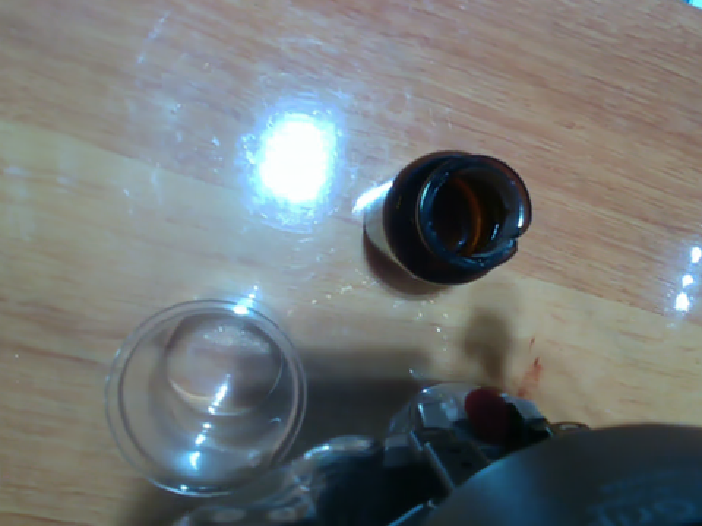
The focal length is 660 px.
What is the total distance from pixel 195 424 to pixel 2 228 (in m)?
0.13

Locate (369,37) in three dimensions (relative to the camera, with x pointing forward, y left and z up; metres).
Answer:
(0.335, -0.009, 0.114)

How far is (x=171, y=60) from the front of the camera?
12.80 inches

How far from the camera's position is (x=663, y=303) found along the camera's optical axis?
0.35 m

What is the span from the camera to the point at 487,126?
0.34 metres

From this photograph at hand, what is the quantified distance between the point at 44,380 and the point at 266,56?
0.626ft

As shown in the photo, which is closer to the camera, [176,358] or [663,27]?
[176,358]

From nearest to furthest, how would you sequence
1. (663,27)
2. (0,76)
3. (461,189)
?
1. (461,189)
2. (0,76)
3. (663,27)

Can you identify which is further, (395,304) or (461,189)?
(395,304)

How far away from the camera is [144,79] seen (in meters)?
0.32

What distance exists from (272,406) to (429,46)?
0.20 metres

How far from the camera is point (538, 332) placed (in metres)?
0.35

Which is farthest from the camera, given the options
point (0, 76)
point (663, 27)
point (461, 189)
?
point (663, 27)

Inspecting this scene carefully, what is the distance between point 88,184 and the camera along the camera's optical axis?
0.32m

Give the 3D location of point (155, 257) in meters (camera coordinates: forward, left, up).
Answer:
(0.326, 0.095, 0.002)

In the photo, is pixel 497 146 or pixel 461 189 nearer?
pixel 461 189

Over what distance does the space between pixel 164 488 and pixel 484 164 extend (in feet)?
0.71

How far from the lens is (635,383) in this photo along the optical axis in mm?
354

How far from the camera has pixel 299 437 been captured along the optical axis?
0.34m

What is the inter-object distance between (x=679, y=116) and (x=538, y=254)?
0.11 meters

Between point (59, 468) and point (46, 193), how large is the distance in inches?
5.20

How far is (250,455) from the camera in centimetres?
32.9

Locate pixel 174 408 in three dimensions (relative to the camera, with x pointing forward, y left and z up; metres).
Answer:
(0.327, 0.087, -0.072)
